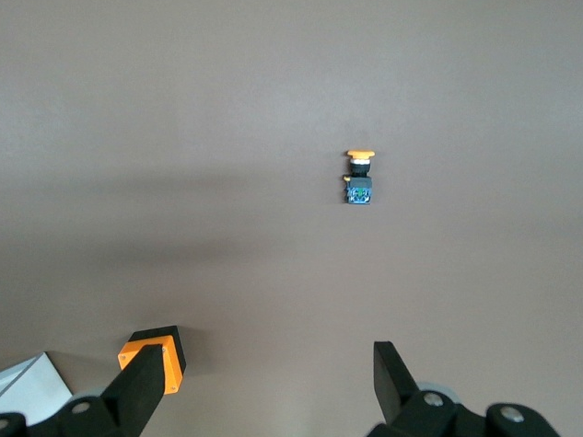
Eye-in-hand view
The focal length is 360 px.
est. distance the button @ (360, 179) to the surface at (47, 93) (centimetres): 46
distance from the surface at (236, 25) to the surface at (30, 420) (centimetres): 62
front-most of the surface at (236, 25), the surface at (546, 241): surface at (236, 25)
